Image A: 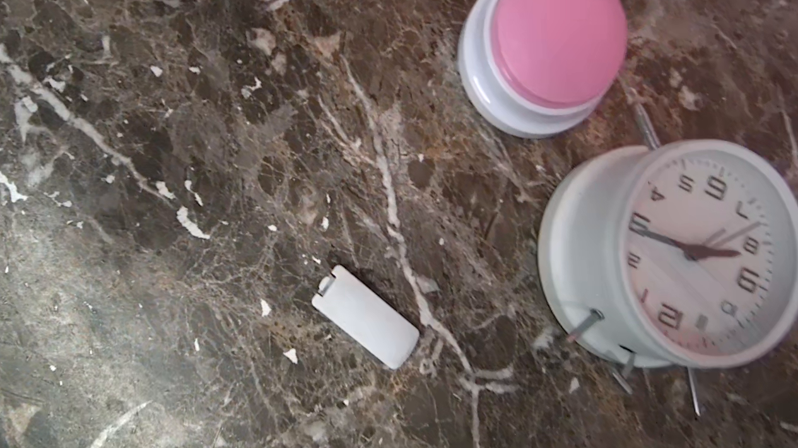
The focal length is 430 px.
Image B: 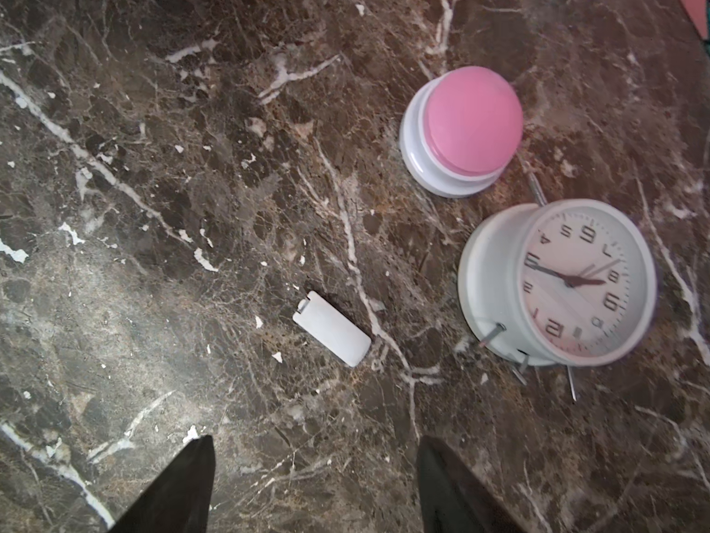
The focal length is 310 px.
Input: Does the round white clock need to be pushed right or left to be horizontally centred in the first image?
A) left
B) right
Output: A)
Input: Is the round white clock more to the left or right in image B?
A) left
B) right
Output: B)
